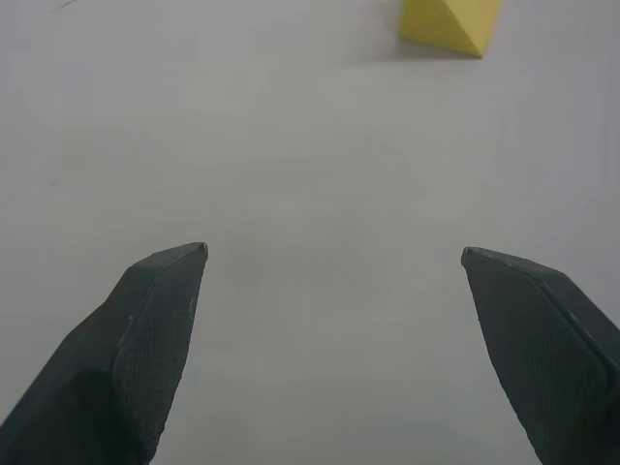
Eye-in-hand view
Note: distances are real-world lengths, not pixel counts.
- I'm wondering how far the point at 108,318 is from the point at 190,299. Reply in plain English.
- Straight-line distance, the point at 190,299 to the point at 108,318: 2.7 centimeters.
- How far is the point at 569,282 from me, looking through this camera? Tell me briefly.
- The depth at the point at 569,282 is 7.1 centimeters.
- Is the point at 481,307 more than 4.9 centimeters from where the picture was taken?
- Yes
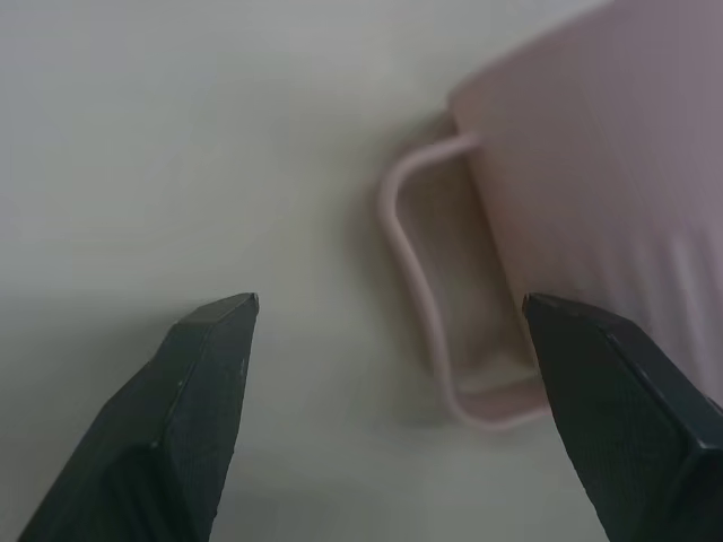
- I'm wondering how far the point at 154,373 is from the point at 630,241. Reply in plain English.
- Straight-line distance, the point at 630,241 to the point at 154,373: 8.6 centimeters.
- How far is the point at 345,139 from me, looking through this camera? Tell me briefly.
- The depth at the point at 345,139 is 12.0 centimeters.
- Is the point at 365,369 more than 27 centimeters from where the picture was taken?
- No
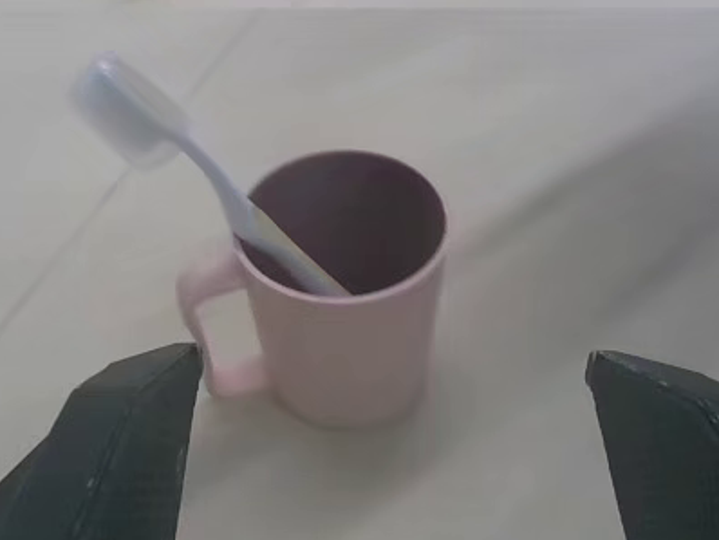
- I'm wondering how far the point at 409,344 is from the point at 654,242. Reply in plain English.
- Straight-line distance, the point at 654,242 to the point at 409,344: 17.8 centimeters.
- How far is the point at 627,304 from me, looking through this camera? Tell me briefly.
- The depth at the point at 627,304 is 35.4 centimeters.
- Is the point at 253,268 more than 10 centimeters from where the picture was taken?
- Yes
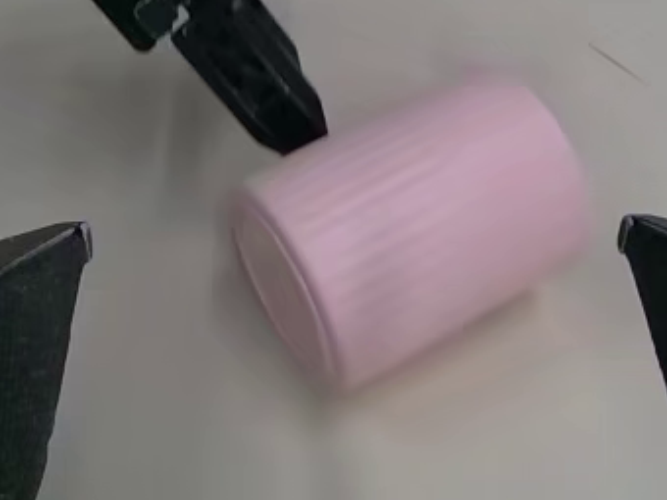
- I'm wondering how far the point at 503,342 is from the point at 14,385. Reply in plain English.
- Straight-line distance, the point at 14,385 to the point at 503,342: 21.5 centimeters.
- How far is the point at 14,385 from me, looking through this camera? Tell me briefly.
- The depth at the point at 14,385 is 7.8 centimeters.
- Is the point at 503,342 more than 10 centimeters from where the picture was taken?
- Yes
